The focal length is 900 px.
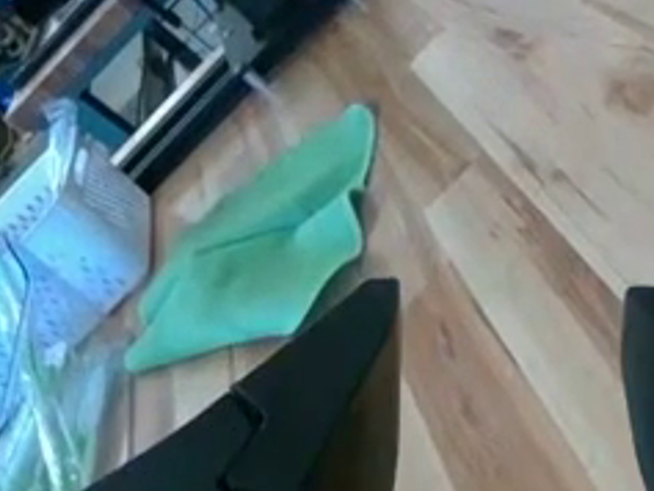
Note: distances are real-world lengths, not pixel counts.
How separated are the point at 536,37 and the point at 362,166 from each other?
124 mm

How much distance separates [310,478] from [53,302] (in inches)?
24.22

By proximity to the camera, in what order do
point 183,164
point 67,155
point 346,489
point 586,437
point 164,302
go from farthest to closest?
point 183,164, point 67,155, point 164,302, point 586,437, point 346,489

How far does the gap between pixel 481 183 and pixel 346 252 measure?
3.28 inches

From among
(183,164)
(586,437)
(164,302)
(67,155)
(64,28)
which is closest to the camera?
(586,437)

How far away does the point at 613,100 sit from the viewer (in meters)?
0.377

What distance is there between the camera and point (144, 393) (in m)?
0.555

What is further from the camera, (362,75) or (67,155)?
(67,155)

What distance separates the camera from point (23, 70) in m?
1.902

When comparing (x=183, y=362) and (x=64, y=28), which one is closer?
(x=183, y=362)

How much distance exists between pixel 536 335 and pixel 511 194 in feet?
0.281

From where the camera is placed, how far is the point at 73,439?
1.844 feet

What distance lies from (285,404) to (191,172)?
0.677 metres

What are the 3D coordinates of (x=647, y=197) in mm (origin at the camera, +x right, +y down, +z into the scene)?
(121, -18, 327)

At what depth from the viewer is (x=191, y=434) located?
7.2 centimetres

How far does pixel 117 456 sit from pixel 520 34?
327 millimetres

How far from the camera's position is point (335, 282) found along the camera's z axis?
1.506 feet

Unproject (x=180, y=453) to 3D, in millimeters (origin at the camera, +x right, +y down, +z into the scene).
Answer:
(-10, 15, 69)

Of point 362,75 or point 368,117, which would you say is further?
point 362,75

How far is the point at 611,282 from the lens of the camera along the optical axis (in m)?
0.317

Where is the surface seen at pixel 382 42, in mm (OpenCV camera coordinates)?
(39, -140, 610)

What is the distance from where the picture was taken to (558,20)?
0.451m

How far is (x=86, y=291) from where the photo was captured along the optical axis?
0.657 metres
